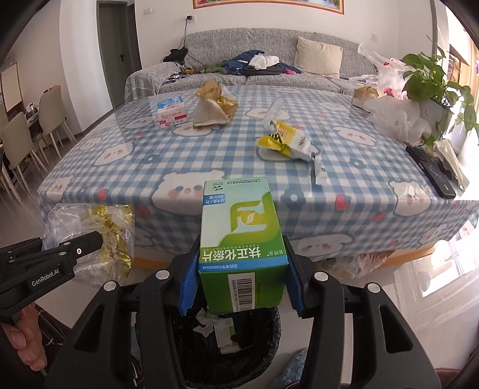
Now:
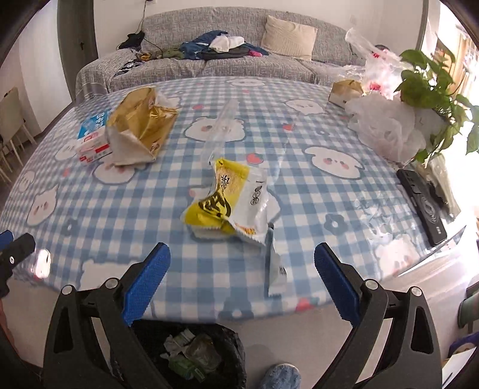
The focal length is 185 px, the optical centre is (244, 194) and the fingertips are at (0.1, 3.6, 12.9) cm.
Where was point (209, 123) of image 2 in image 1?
[263, 110]
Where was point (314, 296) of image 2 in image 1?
[347, 195]
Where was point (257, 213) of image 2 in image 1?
[303, 147]
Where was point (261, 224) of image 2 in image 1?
[307, 152]
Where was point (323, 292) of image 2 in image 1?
[354, 195]
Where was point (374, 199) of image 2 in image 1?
[386, 158]
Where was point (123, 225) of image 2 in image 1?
[205, 154]
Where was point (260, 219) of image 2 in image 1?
[305, 150]
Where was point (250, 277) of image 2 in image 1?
[301, 179]
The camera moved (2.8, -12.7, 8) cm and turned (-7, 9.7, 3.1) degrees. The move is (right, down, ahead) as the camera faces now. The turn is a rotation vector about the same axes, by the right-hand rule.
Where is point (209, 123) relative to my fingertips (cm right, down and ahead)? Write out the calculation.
Match in image 1: (263, 110)
Lens distortion: too large to triangulate
Depth: about 30.5 cm
Right of the camera: about -6.1 cm
Down from the camera: about -12.6 cm
From the fingertips = (right, down, depth) - fingertips = (-6.1, -12.6, 30.5) - (0.1, 3.6, 12.9) = (-6.2, -16.2, 17.6) cm
Between the fingers? no
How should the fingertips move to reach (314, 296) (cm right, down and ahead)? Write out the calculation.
Match in image 1: (347, 195)
Lens distortion: too large to triangulate
Depth: about 14.6 cm
Right of the camera: about 6.6 cm
Down from the camera: about 9.6 cm
From the fingertips = (right, down, depth) - fingertips = (6.6, 9.6, 14.6) - (0.1, 3.6, 12.9) = (6.5, 6.0, 1.7) cm
Between the fingers? no
